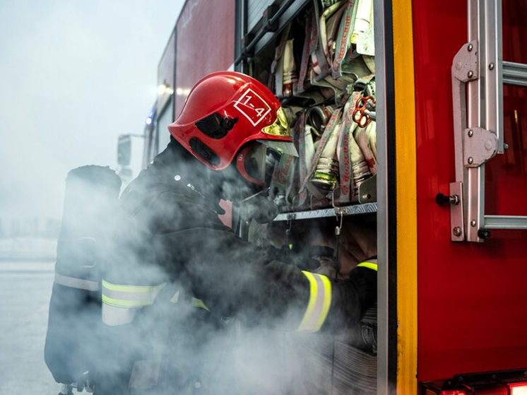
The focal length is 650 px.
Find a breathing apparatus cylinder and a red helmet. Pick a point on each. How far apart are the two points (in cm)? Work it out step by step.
Breathing apparatus cylinder: at (80, 273), depth ≈ 164.8 cm
Red helmet: at (230, 119), depth ≈ 173.3 cm
Gap in the image plane ≈ 54.9 cm
Depth gap = 173.3 − 164.8 = 8.5 cm
Straight-line distance = √(gap in the image plane² + depth gap²) = √(54.9² + 8.5²) = 55.6 cm
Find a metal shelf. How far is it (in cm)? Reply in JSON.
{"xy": [329, 212], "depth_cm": 179.8}
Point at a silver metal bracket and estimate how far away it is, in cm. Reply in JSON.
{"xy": [456, 213], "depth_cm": 125.8}
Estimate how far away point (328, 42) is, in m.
1.978
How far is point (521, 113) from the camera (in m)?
1.329
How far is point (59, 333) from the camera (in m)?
1.702
